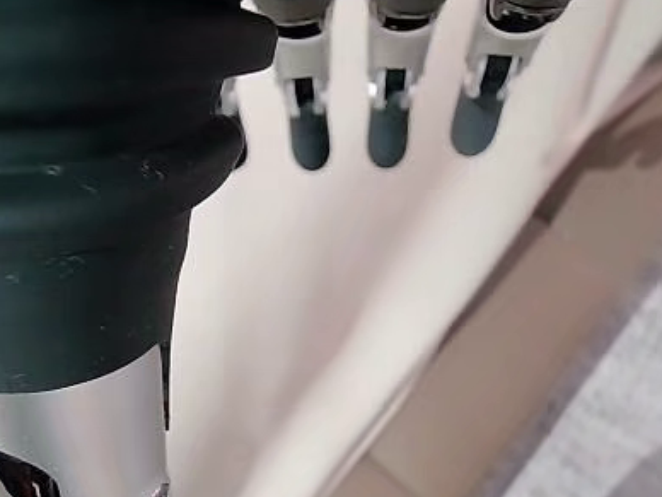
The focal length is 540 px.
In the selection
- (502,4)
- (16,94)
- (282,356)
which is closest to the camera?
(16,94)

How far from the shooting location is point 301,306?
1.024 ft

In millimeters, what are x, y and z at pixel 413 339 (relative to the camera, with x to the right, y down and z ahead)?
(54, 59, 349)

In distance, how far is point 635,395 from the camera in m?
0.558

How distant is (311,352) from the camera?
1.052 feet

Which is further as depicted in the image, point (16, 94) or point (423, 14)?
point (423, 14)

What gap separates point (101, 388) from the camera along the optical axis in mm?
62

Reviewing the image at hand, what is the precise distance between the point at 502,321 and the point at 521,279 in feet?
0.111

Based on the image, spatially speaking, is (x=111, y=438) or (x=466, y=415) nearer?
(x=111, y=438)

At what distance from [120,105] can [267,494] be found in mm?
314

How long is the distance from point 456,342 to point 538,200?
11.0 centimetres

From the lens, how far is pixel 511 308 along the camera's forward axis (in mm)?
382

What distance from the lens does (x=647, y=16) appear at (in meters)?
0.368

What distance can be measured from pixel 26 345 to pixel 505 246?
0.346 m

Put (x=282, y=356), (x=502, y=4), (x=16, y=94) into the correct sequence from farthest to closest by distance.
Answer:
(x=282, y=356)
(x=502, y=4)
(x=16, y=94)

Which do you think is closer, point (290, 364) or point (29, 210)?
point (29, 210)

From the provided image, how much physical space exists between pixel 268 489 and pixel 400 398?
10.6 cm

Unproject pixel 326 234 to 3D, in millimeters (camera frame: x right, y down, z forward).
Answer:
(-3, -7, 312)

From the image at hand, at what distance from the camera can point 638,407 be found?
55.3 cm

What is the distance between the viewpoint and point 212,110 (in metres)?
0.066

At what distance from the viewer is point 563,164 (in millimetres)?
382

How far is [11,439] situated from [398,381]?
0.308m

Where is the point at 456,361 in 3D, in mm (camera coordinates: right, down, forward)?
(87, 79, 374)
